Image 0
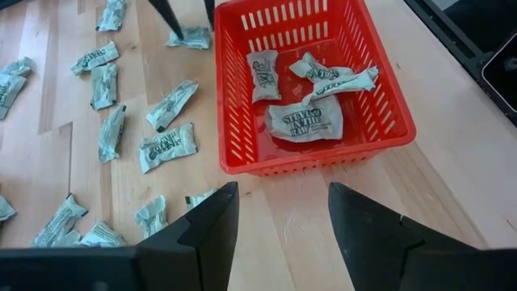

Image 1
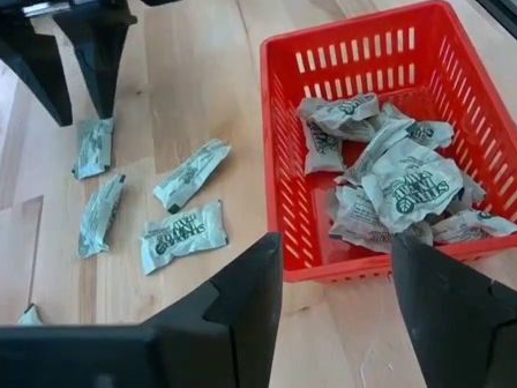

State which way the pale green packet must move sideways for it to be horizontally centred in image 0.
right
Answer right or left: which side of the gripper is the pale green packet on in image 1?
left
